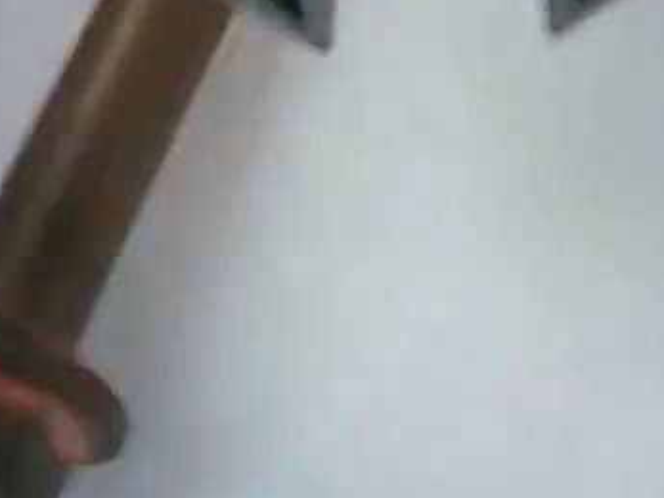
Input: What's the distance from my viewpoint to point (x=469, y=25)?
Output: I'd say 6.1 inches.
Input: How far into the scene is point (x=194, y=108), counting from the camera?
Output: Its depth is about 6.4 inches.
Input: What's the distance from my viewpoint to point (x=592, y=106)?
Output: Looks like 6.3 inches.
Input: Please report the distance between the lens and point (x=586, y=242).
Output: It's 6.7 inches away.
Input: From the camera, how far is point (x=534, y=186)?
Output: The depth is 6.5 inches.
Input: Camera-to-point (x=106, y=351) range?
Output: 7.2 inches or so.
